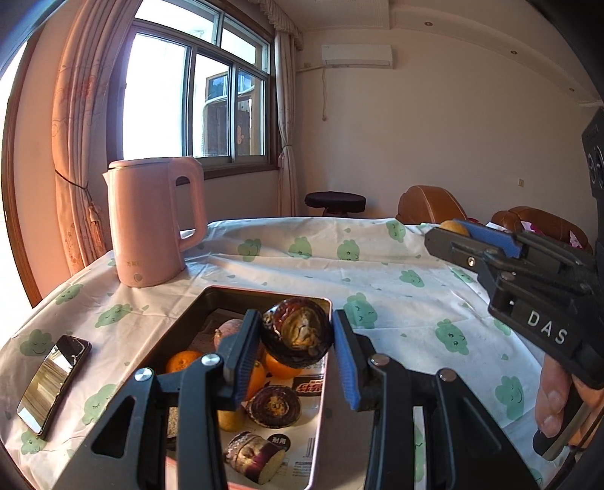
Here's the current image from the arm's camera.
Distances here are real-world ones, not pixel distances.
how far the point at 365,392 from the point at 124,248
39.6 cm

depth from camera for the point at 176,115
112.0 cm

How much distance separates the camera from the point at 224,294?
26.9 cm

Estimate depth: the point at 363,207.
208.6 cm

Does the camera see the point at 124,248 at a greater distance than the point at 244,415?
yes

